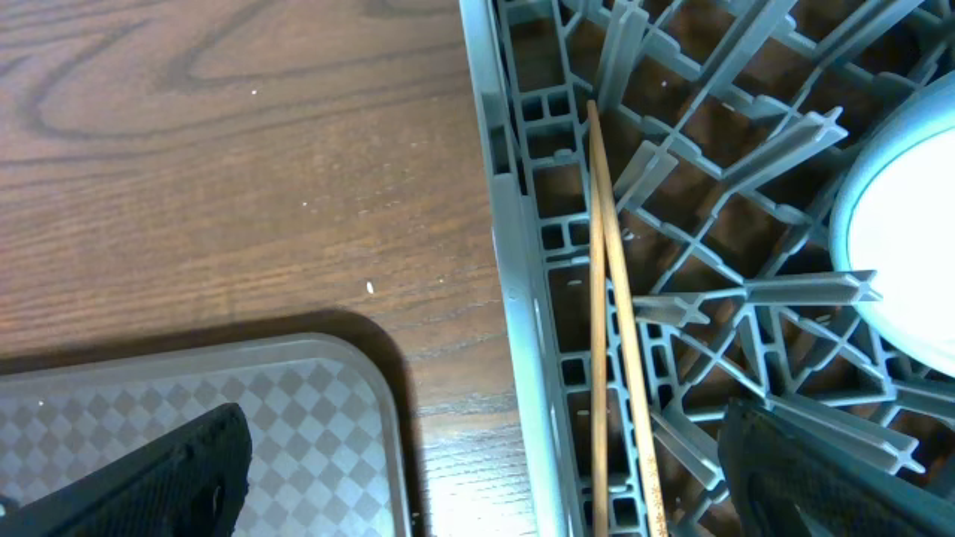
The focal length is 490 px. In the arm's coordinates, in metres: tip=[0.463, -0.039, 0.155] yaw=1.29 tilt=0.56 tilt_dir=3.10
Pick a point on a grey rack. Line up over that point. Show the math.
Grey rack: at (764, 333)
Spot straight below the gripper: (519, 368)
Error right in the image ≈ 0.116 m
Error up in the image ≈ 0.020 m
Image right, in the arm's axes = (cos(yaw), sin(yaw)) = (cos(1.29), sin(1.29)) = (0.277, 0.961)
Image up, in the arm's axes = (-sin(yaw), cos(yaw)) = (-0.961, 0.277)
Move = error right × image right + error up × image up = 0.116 × (0.277, 0.961) + 0.020 × (-0.961, 0.277) = (0.013, 0.117) m
Goal = tip + move = (0.463, -0.039) + (0.013, 0.117) = (0.476, 0.078) m
Distance to move = √(0.013² + 0.117²) = 0.118 m
Lined up before moving (within 0.02 m)? 0.118 ≥ 0.02, so no
